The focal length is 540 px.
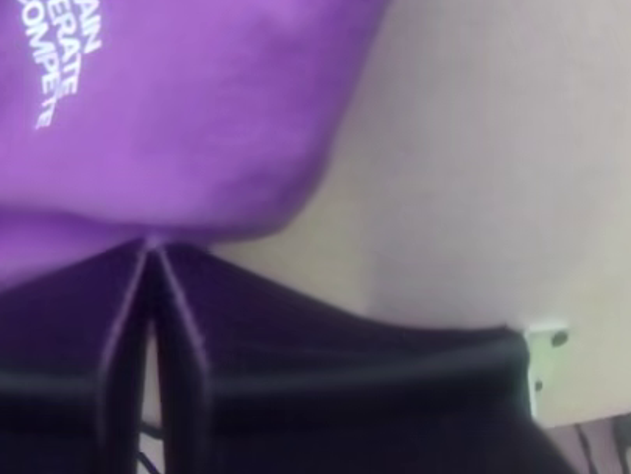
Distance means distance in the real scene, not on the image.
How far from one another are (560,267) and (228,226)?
127mm

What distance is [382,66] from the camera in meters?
0.129

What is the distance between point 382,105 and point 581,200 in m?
0.077

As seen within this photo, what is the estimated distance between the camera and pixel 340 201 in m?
0.161

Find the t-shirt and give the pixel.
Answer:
[218, 66]

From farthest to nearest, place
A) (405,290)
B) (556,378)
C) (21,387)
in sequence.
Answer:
(556,378), (405,290), (21,387)

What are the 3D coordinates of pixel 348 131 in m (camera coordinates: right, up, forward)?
(0.009, 0.028, 0.143)

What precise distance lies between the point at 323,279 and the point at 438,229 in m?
0.044

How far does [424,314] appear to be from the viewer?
0.200 m

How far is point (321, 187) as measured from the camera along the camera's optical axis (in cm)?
15.8

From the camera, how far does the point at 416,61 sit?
127 millimetres

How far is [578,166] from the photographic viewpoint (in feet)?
0.488

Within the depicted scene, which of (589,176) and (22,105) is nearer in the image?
(22,105)

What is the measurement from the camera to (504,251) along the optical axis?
175 mm

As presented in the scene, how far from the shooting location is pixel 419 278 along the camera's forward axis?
18.5 cm

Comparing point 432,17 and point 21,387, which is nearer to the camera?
point 21,387

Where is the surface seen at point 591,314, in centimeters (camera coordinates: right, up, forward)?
(11.6, -3.7, 20.0)

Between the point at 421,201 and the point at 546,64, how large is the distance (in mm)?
55
